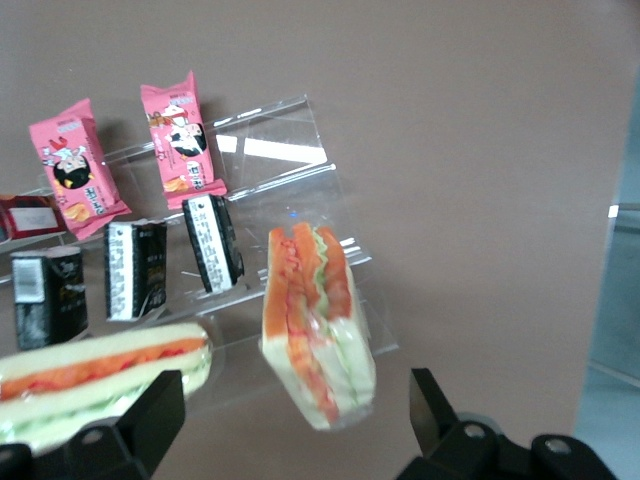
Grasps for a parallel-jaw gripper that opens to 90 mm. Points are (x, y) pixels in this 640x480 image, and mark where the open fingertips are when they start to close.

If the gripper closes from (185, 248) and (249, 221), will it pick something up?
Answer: Yes

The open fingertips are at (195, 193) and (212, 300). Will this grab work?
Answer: Yes

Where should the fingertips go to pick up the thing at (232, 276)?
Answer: [[206, 297], [223, 190]]

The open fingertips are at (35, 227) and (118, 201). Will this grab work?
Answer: No

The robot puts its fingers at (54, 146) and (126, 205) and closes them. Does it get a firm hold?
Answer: No

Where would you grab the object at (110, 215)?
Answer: [[48, 187], [131, 162]]

